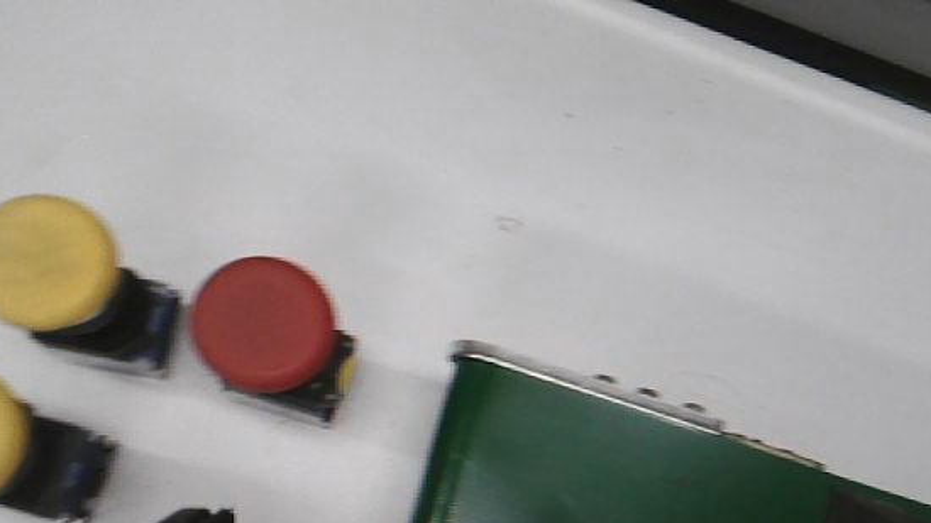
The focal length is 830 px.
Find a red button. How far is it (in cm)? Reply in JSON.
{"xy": [263, 322], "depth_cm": 22.9}
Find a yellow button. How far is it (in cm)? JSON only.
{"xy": [51, 261], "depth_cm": 22.4}
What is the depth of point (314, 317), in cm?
23.1
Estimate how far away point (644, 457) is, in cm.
24.0
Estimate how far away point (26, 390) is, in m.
0.29
